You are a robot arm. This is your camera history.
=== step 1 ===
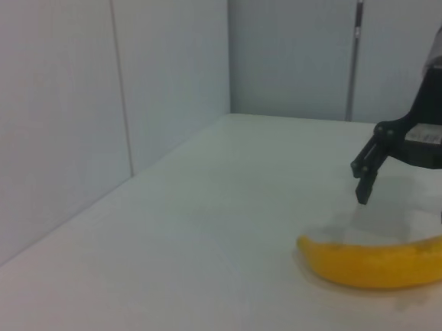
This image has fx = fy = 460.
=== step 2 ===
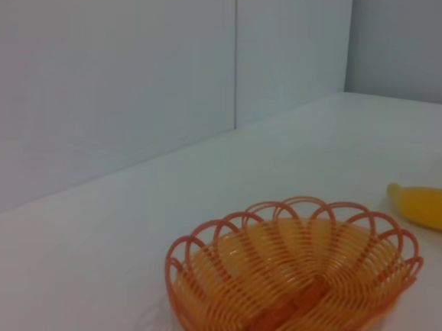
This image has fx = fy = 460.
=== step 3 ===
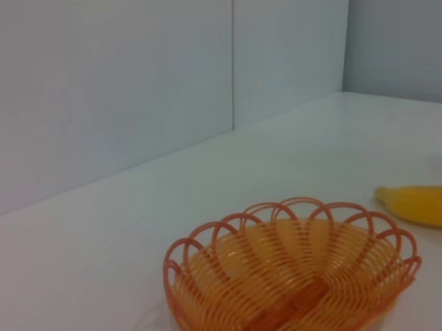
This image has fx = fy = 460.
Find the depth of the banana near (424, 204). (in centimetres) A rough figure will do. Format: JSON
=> {"value_cm": 41}
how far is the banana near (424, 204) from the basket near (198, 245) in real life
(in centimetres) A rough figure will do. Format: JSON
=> {"value_cm": 22}
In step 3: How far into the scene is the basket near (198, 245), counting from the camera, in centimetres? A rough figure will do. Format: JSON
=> {"value_cm": 30}
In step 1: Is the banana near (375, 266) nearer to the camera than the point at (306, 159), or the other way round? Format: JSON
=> {"value": "banana near (375, 266)"}
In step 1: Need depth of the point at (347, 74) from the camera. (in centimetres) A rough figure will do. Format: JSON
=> {"value_cm": 84}
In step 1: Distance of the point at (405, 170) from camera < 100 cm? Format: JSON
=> {"value": true}
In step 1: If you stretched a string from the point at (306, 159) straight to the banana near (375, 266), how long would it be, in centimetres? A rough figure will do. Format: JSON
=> {"value_cm": 31}
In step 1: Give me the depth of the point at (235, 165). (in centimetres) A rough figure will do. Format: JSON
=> {"value_cm": 69}
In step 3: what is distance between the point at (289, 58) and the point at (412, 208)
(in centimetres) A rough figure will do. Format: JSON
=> {"value_cm": 42}
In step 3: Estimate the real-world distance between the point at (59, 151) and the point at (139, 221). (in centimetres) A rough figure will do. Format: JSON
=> {"value_cm": 12}
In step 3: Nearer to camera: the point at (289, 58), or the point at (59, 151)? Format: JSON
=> {"value": "point at (59, 151)"}
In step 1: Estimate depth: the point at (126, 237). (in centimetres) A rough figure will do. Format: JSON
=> {"value_cm": 51}
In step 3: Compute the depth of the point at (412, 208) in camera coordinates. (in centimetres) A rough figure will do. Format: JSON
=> {"value_cm": 42}
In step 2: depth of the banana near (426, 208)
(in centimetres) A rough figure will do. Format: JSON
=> {"value_cm": 41}
